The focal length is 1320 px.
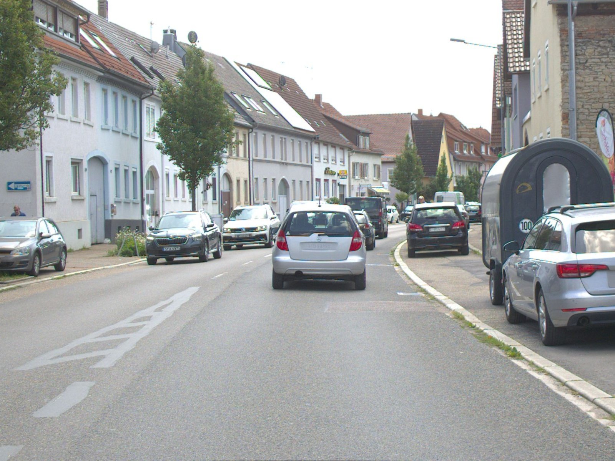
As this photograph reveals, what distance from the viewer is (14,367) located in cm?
1263

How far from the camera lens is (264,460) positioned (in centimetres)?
782

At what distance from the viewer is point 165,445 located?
27.4ft

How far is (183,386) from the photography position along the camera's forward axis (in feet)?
35.5

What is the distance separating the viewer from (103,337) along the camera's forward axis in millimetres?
15490

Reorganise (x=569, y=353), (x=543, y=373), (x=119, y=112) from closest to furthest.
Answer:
(x=543, y=373)
(x=569, y=353)
(x=119, y=112)

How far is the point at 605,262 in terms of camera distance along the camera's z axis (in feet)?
43.3

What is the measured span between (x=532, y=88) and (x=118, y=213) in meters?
17.0

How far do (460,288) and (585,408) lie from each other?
1286cm

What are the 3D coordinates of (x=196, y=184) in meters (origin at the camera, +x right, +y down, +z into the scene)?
(-5.83, -2.42, 69.12)

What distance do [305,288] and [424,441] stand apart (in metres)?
14.9

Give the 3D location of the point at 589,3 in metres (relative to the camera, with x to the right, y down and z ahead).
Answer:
(7.86, -6.30, 36.76)

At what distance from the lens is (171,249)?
125 feet

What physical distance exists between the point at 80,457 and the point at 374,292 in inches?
581

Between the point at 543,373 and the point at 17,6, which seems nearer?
the point at 543,373

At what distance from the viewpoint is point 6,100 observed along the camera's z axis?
2843cm

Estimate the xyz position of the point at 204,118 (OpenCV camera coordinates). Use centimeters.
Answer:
(-431, -468, 5512)

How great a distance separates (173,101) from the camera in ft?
207

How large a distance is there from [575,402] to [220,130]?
147ft

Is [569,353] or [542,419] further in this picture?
[569,353]

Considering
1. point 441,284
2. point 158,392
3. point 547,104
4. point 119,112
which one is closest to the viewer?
point 158,392

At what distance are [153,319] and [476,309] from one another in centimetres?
448

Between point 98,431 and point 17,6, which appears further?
point 17,6
